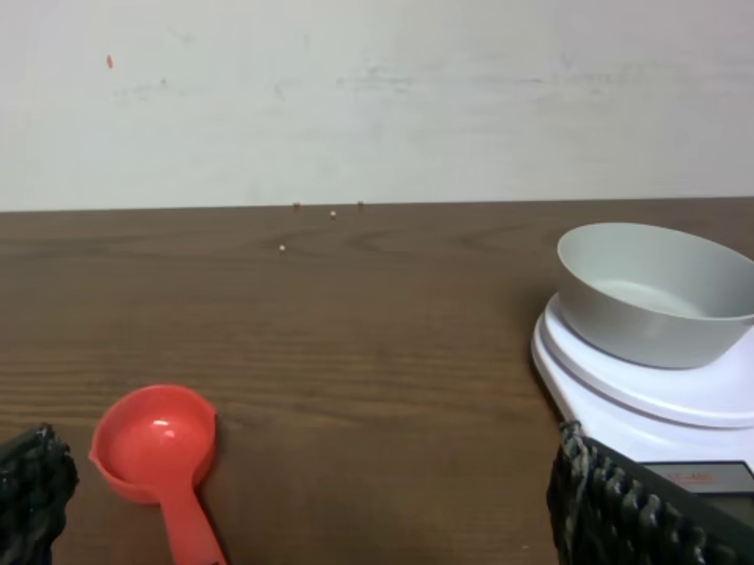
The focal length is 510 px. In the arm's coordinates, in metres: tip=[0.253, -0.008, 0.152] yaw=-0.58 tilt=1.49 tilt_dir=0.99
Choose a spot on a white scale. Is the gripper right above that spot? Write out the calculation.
White scale: at (710, 422)
Going straight down, the gripper lands: below the picture
Gap right in the picture ≈ 0.211 m
Gap up in the picture ≈ 0.132 m
Picture right, in the arm's axes = (cos(yaw), sin(yaw)) = (cos(-0.58), sin(-0.58)) = (0.836, -0.548)
Picture up, in the arm's axes = (-sin(yaw), cos(yaw)) = (0.548, 0.836)
Move = gap right × picture right + gap up × picture up = 0.211 × (0.836, -0.548) + 0.132 × (0.548, 0.836) = (0.249, -0.005) m
Target = tip + move = (0.253, -0.008) + (0.249, -0.005) = (0.502, -0.013) m
Length of the move = √(0.249² + (-0.005)²) = 0.249 m
Lined up (within 0.02 m)? 0.249 ≥ 0.02, so no
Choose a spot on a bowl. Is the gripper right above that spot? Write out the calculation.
Bowl: at (665, 295)
Going straight down, the gripper lands: below the picture
Gap right in the picture ≈ 0.242 m
Gap up in the picture ≈ 0.238 m
Picture right, in the arm's axes = (cos(yaw), sin(yaw)) = (cos(-0.58), sin(-0.58)) = (0.836, -0.548)
Picture up, in the arm's axes = (-sin(yaw), cos(yaw)) = (0.548, 0.836)
Move = gap right × picture right + gap up × picture up = 0.242 × (0.836, -0.548) + 0.238 × (0.548, 0.836) = (0.333, 0.066) m
Target = tip + move = (0.253, -0.008) + (0.333, 0.066) = (0.586, 0.058) m
Length of the move = √(0.333² + 0.066²) = 0.339 m
Lined up (within 0.02 m)? 0.339 ≥ 0.02, so no
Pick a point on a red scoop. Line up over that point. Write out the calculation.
Red scoop: at (156, 432)
Going straight down, the gripper lands: below the picture
Gap right in the picture ≈ -0.095 m
Gap up in the picture ≈ 0.143 m
Picture right, in the arm's axes = (cos(yaw), sin(yaw)) = (cos(-0.58), sin(-0.58)) = (0.836, -0.548)
Picture up, in the arm's axes = (-sin(yaw), cos(yaw)) = (0.548, 0.836)
Move = gap right × picture right + gap up × picture up = -0.095 × (0.836, -0.548) + 0.143 × (0.548, 0.836) = (-0.001, 0.172) m
Target = tip + move = (0.253, -0.008) + (-0.001, 0.172) = (0.252, 0.164) m
Length of the move = √((-0.001)² + 0.172²) = 0.172 m
Already lined up (within 0.02 m)? 0.172 ≥ 0.02, so no
